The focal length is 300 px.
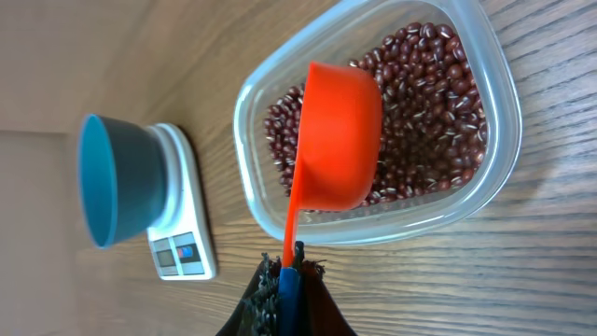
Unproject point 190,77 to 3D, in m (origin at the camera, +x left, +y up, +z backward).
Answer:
(0.142, 0.120, -0.408)

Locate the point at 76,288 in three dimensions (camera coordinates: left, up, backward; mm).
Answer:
(698, -388, -952)

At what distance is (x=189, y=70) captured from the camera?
40.9 cm

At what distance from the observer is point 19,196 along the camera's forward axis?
0.907 meters

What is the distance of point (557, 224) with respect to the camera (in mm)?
155

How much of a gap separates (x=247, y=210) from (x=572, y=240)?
0.264 m

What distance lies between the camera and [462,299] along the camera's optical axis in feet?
0.614

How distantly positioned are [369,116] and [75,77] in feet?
2.570

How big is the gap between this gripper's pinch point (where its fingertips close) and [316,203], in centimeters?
2.8

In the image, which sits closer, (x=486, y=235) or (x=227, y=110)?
(x=486, y=235)

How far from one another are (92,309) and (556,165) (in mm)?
1038

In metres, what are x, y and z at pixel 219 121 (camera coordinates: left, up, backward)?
(0.091, 0.054, -0.363)

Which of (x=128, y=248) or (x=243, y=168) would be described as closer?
(x=243, y=168)

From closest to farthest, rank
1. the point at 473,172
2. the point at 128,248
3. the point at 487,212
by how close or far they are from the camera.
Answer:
the point at 473,172
the point at 487,212
the point at 128,248

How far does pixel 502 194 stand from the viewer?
17.0 centimetres

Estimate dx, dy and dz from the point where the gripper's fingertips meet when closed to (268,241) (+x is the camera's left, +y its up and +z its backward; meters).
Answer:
(0.028, -0.042, -0.216)

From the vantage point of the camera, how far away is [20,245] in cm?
88.9

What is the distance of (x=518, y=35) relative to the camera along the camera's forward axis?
0.535 feet

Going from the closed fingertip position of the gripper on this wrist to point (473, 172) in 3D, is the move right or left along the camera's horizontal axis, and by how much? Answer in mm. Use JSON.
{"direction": "right", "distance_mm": 86}

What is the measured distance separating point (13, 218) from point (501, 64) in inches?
47.77

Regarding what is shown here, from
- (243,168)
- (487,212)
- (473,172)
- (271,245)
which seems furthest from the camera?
(271,245)

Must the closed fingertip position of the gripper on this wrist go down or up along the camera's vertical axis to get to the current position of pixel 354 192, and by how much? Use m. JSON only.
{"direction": "up", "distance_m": 0.025}

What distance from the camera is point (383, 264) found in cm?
22.3

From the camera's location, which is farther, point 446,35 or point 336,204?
point 446,35

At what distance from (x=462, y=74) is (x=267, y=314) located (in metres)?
0.142

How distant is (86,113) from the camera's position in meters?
0.793

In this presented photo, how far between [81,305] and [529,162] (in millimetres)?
1158
